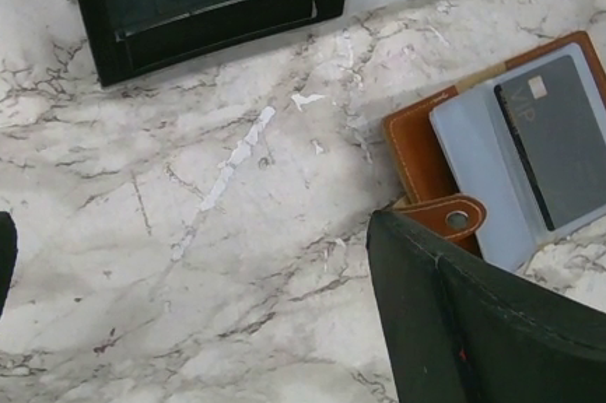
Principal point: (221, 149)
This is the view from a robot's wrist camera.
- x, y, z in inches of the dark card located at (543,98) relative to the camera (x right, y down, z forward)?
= [6.9, -1.1, 13.0]
